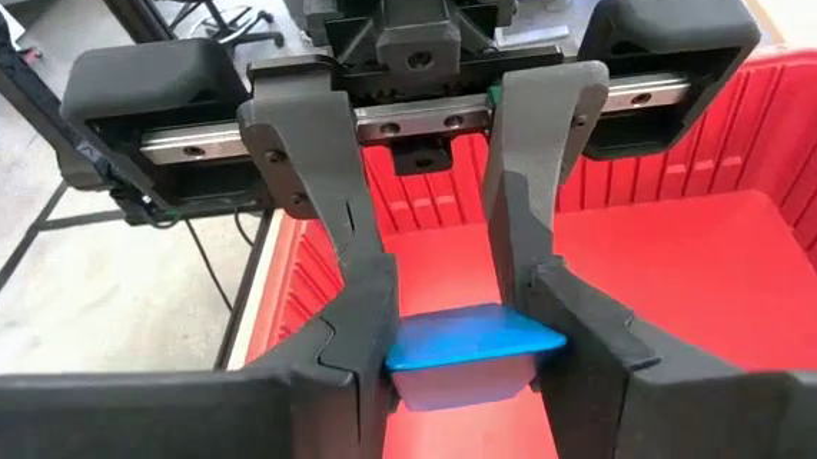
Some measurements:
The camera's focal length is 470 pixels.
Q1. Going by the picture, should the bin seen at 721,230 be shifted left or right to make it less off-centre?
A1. Left.

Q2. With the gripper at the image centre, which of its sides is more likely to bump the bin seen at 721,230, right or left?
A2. Right.

